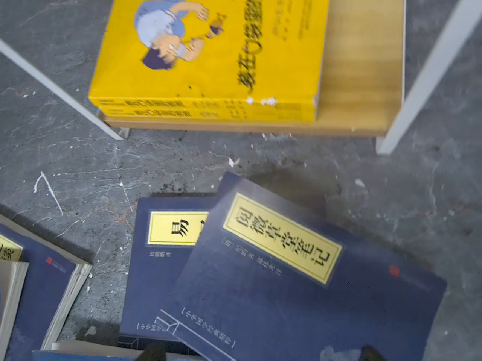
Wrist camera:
If a robot asked for the item further right, in the camera's view, chose wrongly, which did it take, the blue book @ (290, 291) or the yellow book @ (210, 52)?
=> the yellow book
Shove the blue book @ (290, 291) away from the cartoon boy @ (160, 14): does it go right or left in this picture?
=> right
In which direction, left or right, would the cartoon boy @ (160, 14) travel across the frame if it were taken away from the middle?
=> left
Suppose the image is a map with north at the bottom. Is the blue book @ (290, 291) north of the yellow book @ (210, 52)?
=> yes
